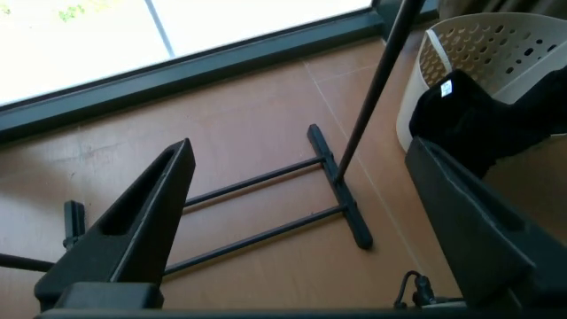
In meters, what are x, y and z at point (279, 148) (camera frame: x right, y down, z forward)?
(-0.005, -0.037, 0.943)

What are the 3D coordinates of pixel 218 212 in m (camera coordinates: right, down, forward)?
(-0.185, 0.155, 0.856)

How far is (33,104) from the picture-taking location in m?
1.008

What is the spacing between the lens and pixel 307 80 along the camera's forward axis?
1.089 meters

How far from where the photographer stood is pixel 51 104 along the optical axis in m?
1.001

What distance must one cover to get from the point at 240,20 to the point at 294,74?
35.6 cm

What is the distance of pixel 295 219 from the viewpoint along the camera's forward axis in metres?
0.839

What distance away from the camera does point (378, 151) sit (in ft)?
3.072

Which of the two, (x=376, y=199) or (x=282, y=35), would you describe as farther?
(x=282, y=35)

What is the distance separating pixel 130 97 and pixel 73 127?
22.2 cm

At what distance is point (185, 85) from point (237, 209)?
52.0 centimetres

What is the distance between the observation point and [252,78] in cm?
110.5

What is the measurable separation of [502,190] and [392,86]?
489 mm

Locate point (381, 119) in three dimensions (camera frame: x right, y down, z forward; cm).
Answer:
(34.7, -14.0, 100.2)

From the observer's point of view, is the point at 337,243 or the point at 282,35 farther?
the point at 282,35

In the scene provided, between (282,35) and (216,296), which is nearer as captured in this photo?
(216,296)

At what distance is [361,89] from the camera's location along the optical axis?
105.4 cm

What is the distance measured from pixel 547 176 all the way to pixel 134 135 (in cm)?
134.3

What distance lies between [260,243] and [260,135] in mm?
354

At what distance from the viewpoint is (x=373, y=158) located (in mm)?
925

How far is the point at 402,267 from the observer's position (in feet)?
2.512
